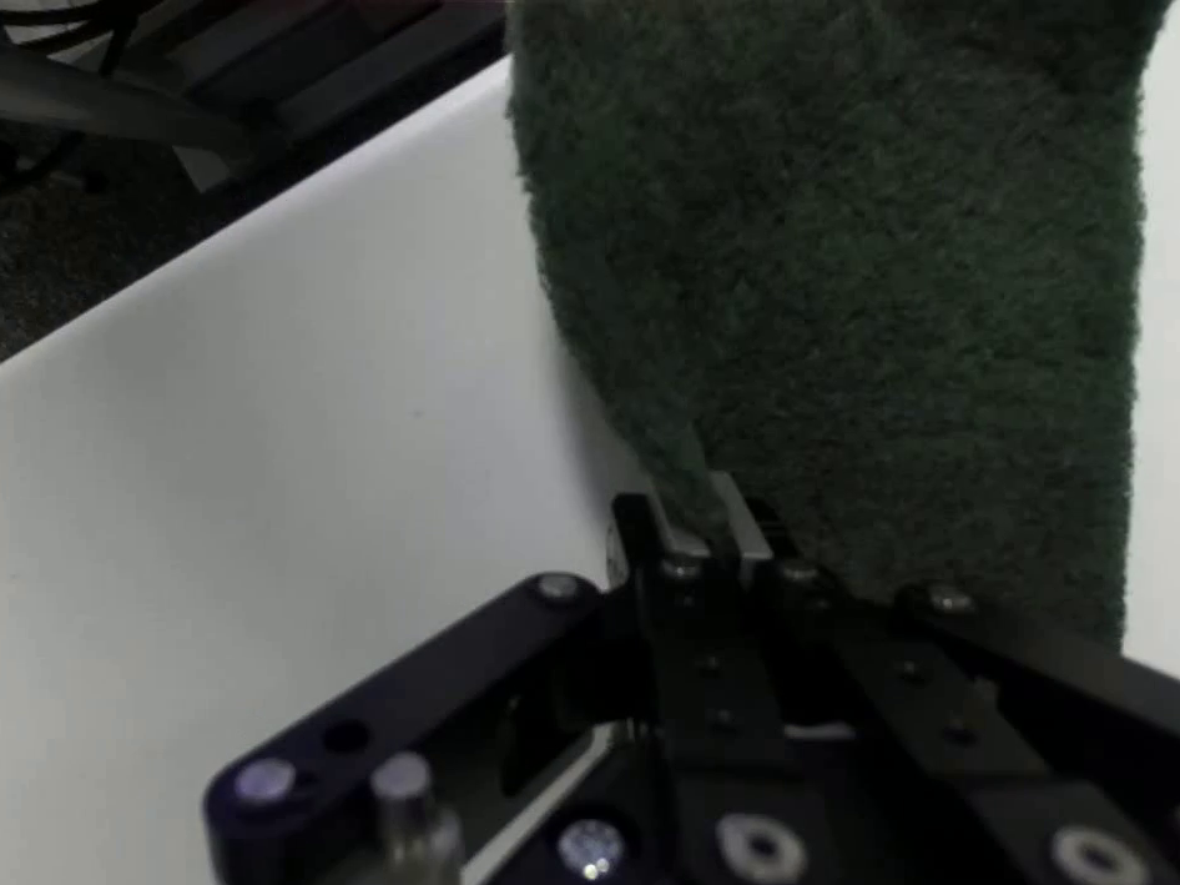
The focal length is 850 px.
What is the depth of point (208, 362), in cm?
16.4
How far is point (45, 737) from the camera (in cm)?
18.5
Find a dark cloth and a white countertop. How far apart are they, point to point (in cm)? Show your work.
Dark cloth: pixel (855, 311), depth ≈ 15.5 cm
White countertop: pixel (181, 473), depth ≈ 17.0 cm
Gap across the image ≈ 13.1 cm
Depth gap = 17.0 - 15.5 = 1.5 cm
Straight-line distance = √(gap across the image² + depth gap²) = √(13.1² + 1.5²) = 13.2 cm
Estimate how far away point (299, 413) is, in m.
0.167
